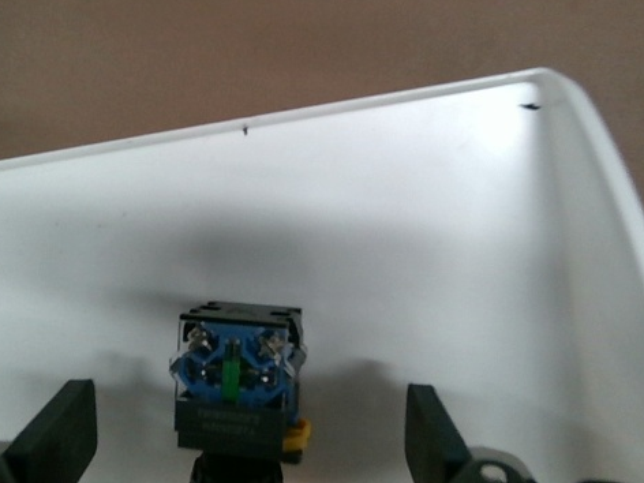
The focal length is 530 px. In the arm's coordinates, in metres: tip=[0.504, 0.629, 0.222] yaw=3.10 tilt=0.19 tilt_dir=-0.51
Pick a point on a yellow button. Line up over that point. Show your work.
Yellow button: pixel (236, 379)
Spot straight below the gripper: (255, 393)
Offset right in the picture ~ -0.002 m
Offset up in the picture ~ 0.010 m
Picture right, in the arm's axes = (cos(yaw), sin(yaw)) = (cos(3.10), sin(3.10)) = (-0.999, 0.042)
Picture up, in the arm's axes = (-sin(yaw), cos(yaw)) = (-0.042, -0.999)
Move = offset right * picture right + offset up * picture up = -0.002 * (-0.999, 0.042) + 0.010 * (-0.042, -0.999) = (0.002, -0.010) m
New position = tip + move = (0.504, 0.629) + (0.002, -0.010) = (0.506, 0.619) m
Length of the move = sqrt(0.002**2 + (-0.010)**2) = 0.010 m
Already lined up (within 0.02 m)? 0.010 < 0.02, so yes
